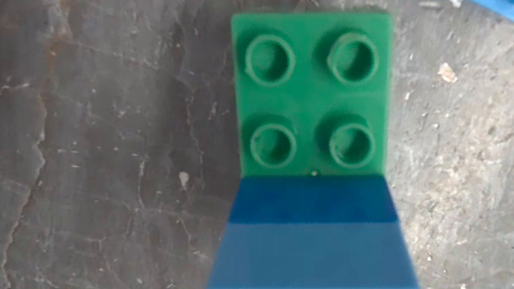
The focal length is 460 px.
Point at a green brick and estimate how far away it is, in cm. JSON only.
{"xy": [311, 60], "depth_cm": 9.1}
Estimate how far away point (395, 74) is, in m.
0.138
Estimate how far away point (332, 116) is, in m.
0.094
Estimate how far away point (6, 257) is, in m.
0.160
